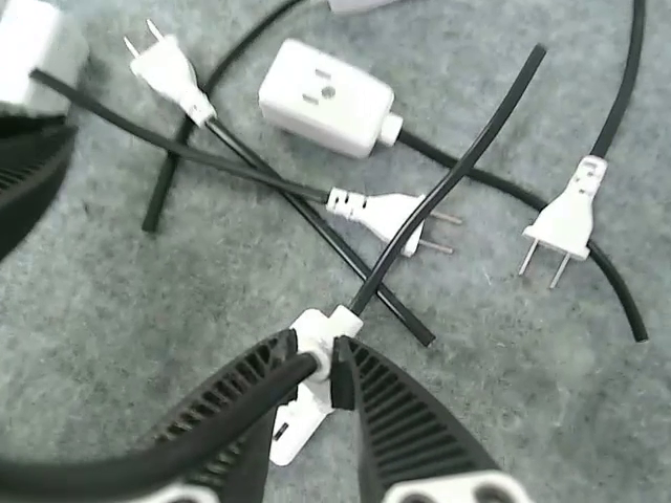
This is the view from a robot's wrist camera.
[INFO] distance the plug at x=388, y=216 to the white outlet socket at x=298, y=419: 82 millimetres
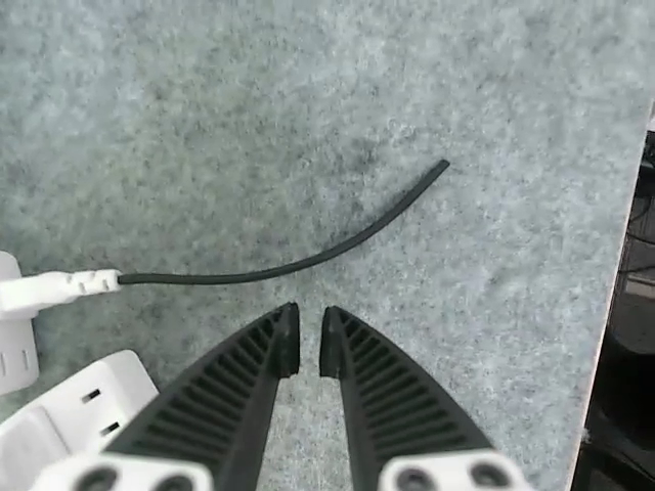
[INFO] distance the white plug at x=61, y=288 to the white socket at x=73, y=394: 34 millimetres
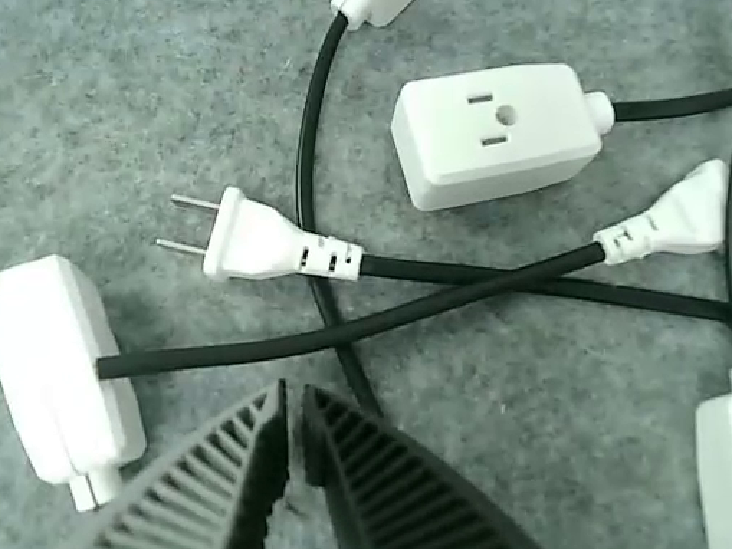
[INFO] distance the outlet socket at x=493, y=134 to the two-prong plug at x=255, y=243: 67 millimetres
